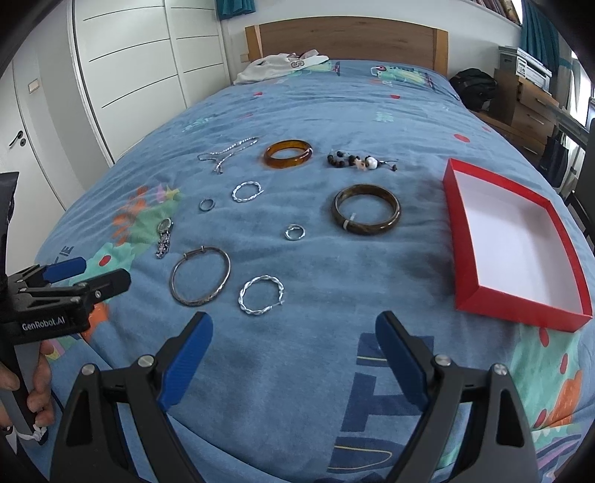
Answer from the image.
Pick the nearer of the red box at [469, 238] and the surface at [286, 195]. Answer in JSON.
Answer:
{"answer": "red box at [469, 238]"}
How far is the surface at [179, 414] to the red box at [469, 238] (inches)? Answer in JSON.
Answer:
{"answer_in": 10.9}
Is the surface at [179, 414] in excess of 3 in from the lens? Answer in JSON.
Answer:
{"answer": true}
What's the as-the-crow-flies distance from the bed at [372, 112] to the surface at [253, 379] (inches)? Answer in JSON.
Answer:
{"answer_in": 23.8}
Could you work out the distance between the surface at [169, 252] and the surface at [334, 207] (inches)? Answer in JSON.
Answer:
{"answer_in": 7.7}
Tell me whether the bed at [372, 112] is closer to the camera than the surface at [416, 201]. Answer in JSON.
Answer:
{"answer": false}
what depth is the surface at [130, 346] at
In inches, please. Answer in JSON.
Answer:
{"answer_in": 6.4}
